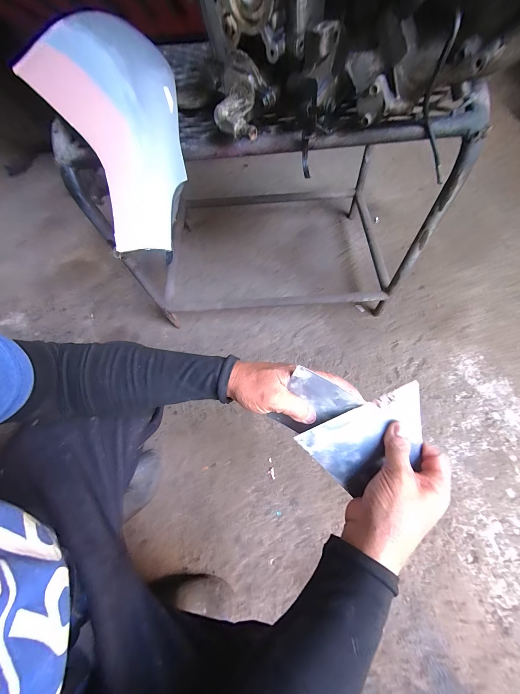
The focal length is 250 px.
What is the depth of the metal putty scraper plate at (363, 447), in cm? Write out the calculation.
Opposite edges: (295, 440), (418, 383)
Real size: about 14.8 cm
Size in pixels = sqrt((418 - 295)^2 + (440 - 383)^2) = 136 px
Distance from the camera = focal length * real size / size in pixels = 250 * 14.8 / 136 = 27.2 cm
